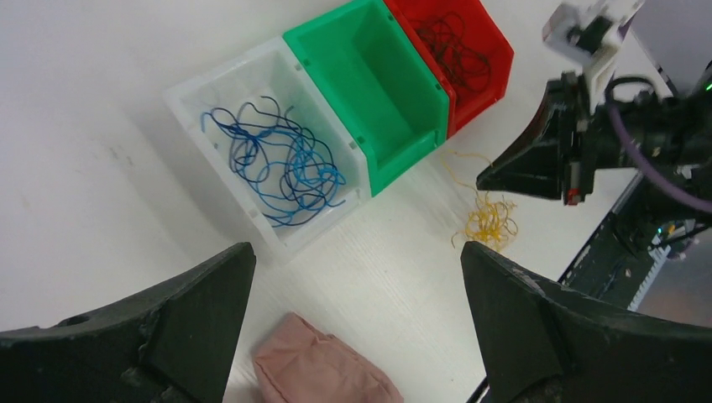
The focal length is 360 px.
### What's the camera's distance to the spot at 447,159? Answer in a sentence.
Seen from the camera, the spot at 447,159 lies at a depth of 47 cm.

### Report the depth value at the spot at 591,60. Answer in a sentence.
Measured from the camera, the spot at 591,60 is 26 cm away.

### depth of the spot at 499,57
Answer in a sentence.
The camera sees the spot at 499,57 at a depth of 44 cm.

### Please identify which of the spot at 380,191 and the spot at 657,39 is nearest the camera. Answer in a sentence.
Measured from the camera, the closer of the spot at 380,191 and the spot at 657,39 is the spot at 380,191.

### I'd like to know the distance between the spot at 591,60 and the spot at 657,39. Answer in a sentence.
A straight line from the spot at 591,60 to the spot at 657,39 would be 63 cm long.

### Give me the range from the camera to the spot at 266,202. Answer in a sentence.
The depth of the spot at 266,202 is 37 cm.

